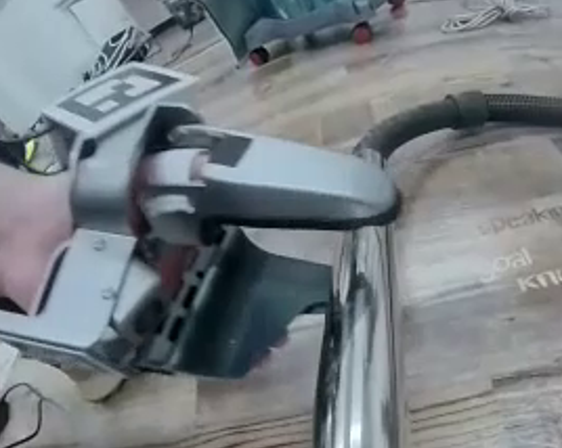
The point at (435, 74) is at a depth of 55 cm.
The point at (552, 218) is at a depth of 27 cm.
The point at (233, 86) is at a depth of 89 cm.
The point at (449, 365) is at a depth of 22 cm.
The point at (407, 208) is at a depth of 36 cm.
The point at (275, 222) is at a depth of 14 cm.
